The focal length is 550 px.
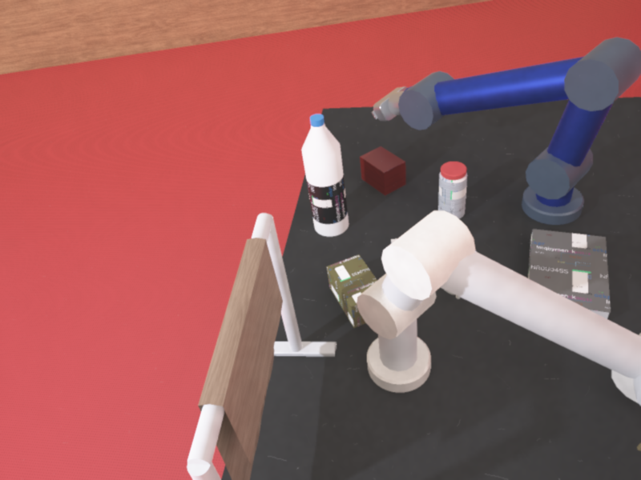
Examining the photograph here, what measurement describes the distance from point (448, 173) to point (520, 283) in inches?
20.34

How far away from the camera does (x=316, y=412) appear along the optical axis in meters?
1.023

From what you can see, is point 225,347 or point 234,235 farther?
point 234,235

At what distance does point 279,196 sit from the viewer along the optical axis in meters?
2.805

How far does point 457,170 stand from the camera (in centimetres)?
129.1

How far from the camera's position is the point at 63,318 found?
7.705 feet

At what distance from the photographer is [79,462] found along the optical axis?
6.046 feet

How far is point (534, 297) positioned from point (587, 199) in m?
0.671

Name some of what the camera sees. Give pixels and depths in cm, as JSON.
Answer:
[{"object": "bottle", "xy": [325, 179], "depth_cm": 126.5}, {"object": "jar", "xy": [453, 188], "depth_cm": 129.9}, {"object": "box", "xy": [383, 170], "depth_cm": 143.2}, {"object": "book", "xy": [572, 267], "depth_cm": 116.4}]

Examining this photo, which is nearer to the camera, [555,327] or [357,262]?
[555,327]

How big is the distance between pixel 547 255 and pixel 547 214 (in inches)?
5.72

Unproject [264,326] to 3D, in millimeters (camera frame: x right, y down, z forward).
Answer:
(-83, 127, 814)

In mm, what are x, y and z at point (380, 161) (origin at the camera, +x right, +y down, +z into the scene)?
(160, -209, 1466)

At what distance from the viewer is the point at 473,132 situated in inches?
65.05

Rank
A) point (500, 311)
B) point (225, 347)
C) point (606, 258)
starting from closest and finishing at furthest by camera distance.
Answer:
1. point (225, 347)
2. point (500, 311)
3. point (606, 258)

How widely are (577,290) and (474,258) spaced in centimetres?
44.5

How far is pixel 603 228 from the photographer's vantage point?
1.289 meters

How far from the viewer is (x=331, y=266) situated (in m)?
1.206
